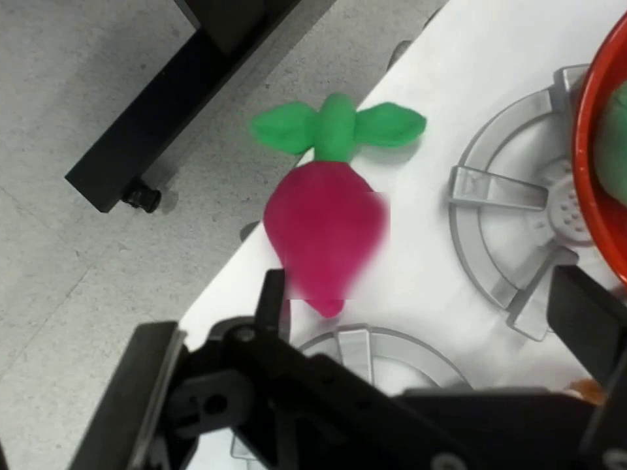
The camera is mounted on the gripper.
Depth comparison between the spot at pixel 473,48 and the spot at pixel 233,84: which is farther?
spot at pixel 233,84
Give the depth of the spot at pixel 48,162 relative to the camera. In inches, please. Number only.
28.8
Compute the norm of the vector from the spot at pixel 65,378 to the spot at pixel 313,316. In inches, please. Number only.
24.0
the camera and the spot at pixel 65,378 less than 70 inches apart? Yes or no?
yes
